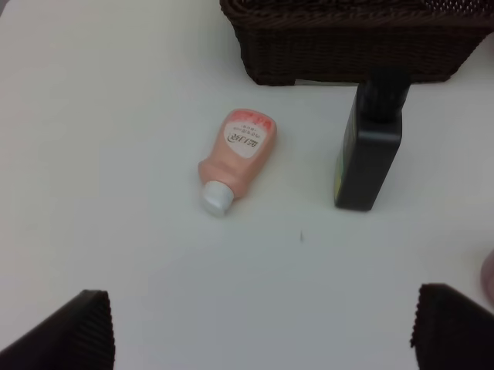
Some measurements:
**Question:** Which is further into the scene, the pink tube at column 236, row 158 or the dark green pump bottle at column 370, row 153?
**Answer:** The pink tube.

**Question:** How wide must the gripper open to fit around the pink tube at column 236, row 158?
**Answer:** About 5 centimetres.

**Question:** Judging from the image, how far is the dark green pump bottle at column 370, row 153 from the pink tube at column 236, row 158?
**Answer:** About 13 centimetres.

